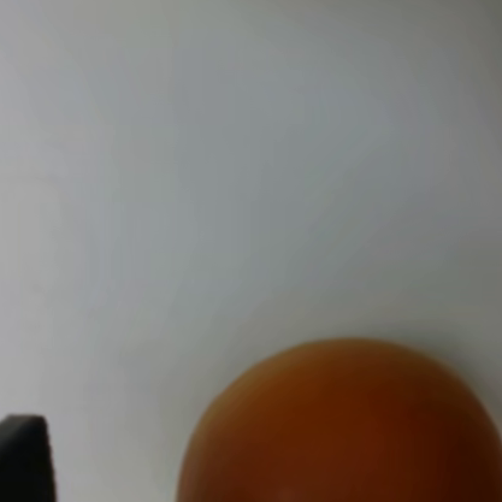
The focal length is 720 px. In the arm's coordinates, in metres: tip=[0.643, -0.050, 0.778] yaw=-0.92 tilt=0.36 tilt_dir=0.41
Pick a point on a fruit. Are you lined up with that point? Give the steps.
Fruit: at (347, 447)
Going straight down, the gripper lands at: (312, 408)
Error right in the image ≈ 0.007 m
Error up in the image ≈ -0.007 m
Image right, in the arm's axes = (cos(yaw), sin(yaw)) = (cos(-0.92), sin(-0.92)) = (0.606, -0.796)
Image up, in the arm's axes = (-sin(yaw), cos(yaw)) = (0.796, 0.606)
Move = error right * image right + error up * image up = 0.007 * (0.606, -0.796) + (-0.007) * (0.796, 0.606) = (-0.001, -0.010) m
New position = tip + move = (0.643, -0.050) + (-0.001, -0.010) = (0.642, -0.060) m
Distance to move = sqrt((-0.001)^2 + (-0.010)^2) = 0.010 m
Lined up (within 0.02 m)? 0.010 < 0.02, so yes
